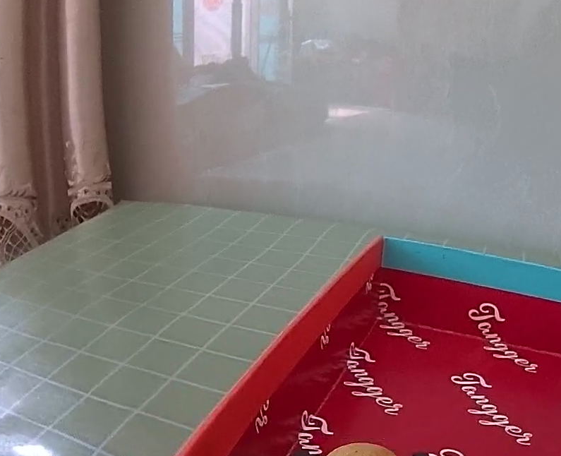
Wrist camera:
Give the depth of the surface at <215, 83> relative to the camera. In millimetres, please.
Somewhere near 614 millimetres.
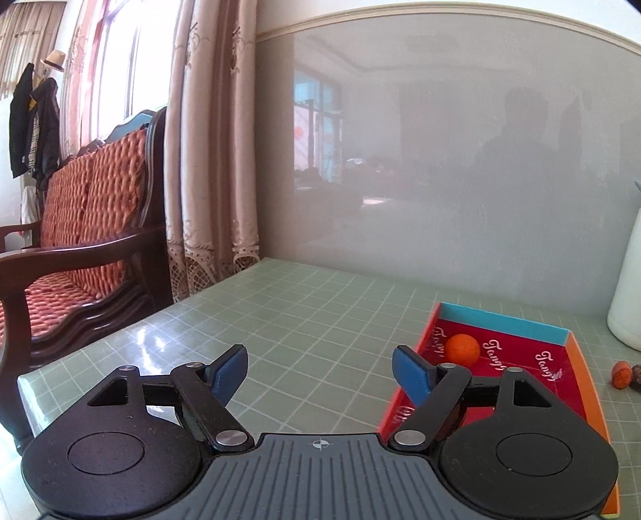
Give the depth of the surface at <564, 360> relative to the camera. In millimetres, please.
Somewhere near 240 millimetres.
